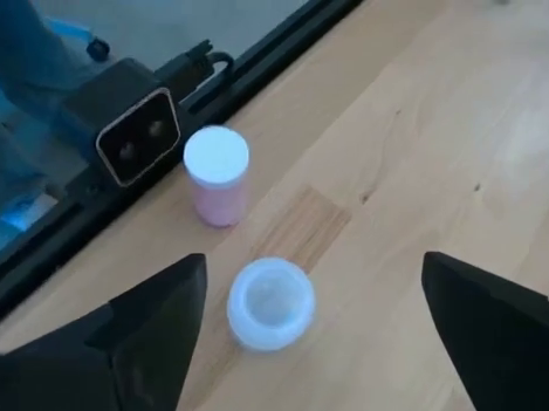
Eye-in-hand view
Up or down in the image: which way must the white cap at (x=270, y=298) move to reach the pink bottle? Up
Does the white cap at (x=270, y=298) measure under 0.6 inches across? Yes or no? No
